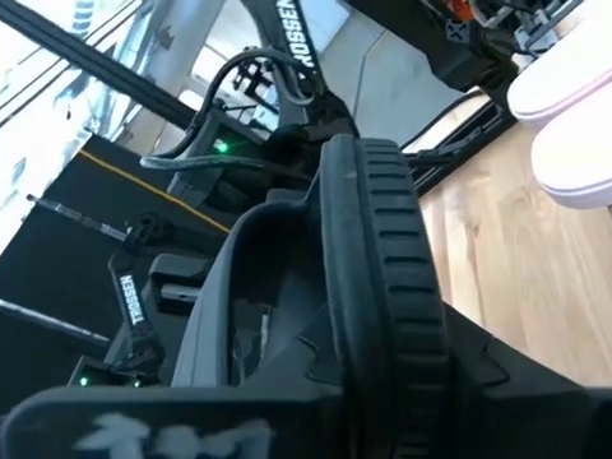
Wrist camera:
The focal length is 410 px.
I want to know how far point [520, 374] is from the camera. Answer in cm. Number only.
5.8
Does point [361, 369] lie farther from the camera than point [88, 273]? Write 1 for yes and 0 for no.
0
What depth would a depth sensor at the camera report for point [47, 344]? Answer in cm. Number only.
194.1
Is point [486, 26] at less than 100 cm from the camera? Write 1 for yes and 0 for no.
1
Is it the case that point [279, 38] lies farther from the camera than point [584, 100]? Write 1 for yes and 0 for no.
1
